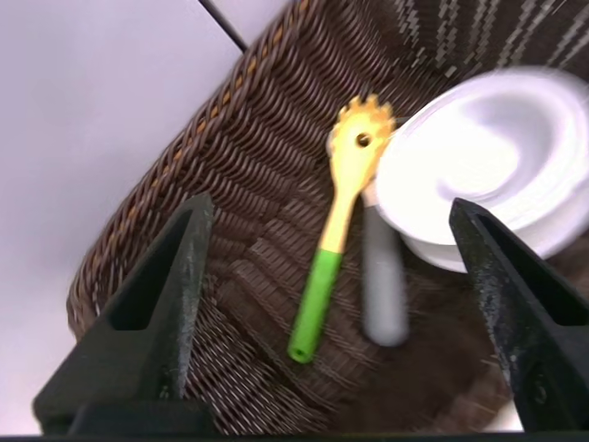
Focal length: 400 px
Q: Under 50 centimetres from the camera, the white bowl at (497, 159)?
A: yep
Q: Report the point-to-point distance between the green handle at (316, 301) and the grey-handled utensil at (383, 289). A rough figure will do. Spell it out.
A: five centimetres
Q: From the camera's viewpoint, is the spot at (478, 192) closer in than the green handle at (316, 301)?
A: yep
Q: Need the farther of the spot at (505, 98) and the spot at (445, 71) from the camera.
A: the spot at (445, 71)
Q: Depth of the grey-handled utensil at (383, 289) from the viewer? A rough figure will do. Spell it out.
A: twenty-three centimetres
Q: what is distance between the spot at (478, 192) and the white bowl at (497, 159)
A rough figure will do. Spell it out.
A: two centimetres
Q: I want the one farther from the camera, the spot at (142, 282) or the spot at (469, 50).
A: the spot at (469, 50)
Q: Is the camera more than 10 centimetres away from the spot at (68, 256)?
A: yep
